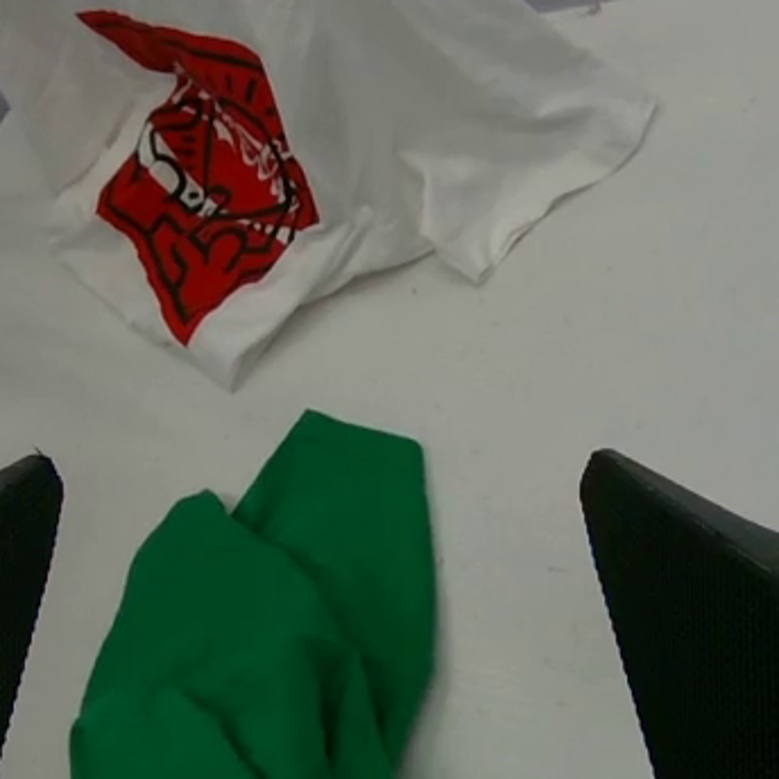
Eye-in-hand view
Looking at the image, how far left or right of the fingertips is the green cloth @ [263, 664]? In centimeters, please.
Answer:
left by 2.9
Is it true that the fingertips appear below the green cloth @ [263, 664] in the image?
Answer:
no
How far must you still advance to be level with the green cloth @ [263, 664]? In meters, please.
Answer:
0.063
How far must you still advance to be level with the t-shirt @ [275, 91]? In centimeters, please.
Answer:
36.5
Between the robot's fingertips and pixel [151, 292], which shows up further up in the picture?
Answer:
pixel [151, 292]
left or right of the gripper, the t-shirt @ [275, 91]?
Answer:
left
